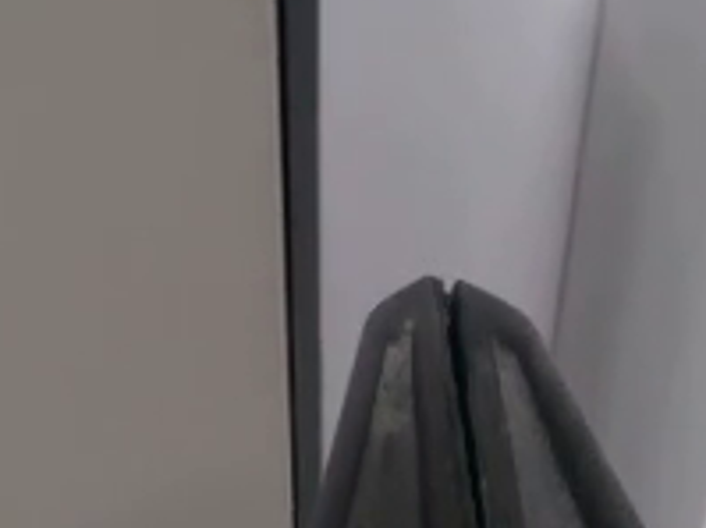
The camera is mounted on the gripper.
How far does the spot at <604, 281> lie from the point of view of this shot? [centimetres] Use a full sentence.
Looking through the camera, the spot at <604, 281> is about 59.9 cm away.
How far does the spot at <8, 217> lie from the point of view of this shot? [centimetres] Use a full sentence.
Looking through the camera, the spot at <8, 217> is about 35.7 cm away.
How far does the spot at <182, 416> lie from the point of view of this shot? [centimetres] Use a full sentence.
Looking through the camera, the spot at <182, 416> is about 40.0 cm away.
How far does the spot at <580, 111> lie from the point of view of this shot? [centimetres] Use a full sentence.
Looking through the camera, the spot at <580, 111> is about 64.0 cm away.
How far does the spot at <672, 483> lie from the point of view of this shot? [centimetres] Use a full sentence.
Looking through the camera, the spot at <672, 483> is about 48.0 cm away.
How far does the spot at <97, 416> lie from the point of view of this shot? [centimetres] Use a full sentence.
Looking through the camera, the spot at <97, 416> is about 40.1 cm away.
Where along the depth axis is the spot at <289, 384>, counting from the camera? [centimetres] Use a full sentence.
The camera sees the spot at <289, 384> at a depth of 39.2 cm.
